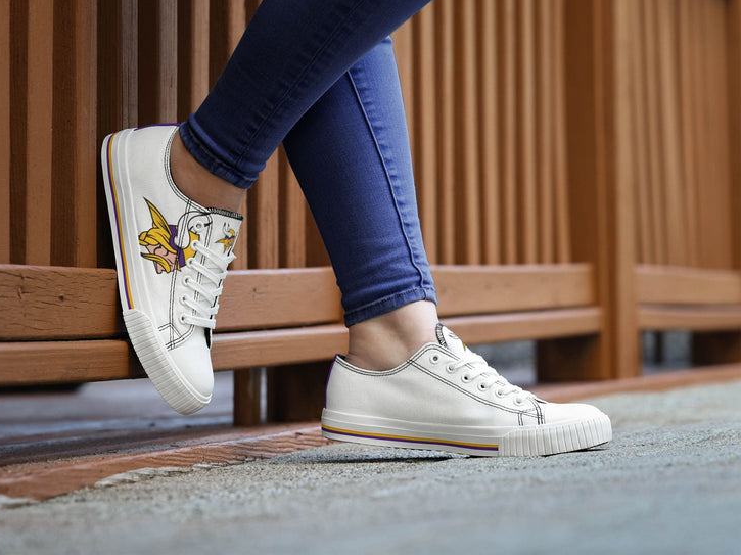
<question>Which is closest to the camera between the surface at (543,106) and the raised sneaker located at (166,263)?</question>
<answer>the raised sneaker located at (166,263)</answer>
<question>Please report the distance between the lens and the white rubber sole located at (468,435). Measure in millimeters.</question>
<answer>approx. 1687 mm</answer>
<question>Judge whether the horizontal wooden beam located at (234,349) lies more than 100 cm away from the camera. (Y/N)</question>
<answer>Y</answer>
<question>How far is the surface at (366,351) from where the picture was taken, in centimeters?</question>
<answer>approx. 171.1 cm</answer>
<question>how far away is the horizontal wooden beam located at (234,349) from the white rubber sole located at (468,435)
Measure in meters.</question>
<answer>approx. 0.323 m</answer>
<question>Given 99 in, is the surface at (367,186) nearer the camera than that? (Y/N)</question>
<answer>Y</answer>
